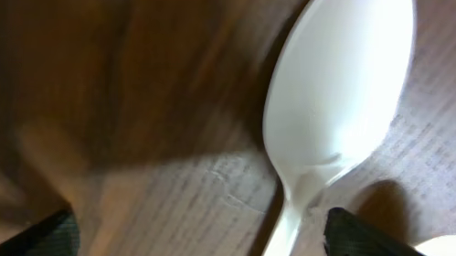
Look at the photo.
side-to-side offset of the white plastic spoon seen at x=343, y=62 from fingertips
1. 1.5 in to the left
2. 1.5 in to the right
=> 2
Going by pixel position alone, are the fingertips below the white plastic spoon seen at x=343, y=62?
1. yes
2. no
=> 1
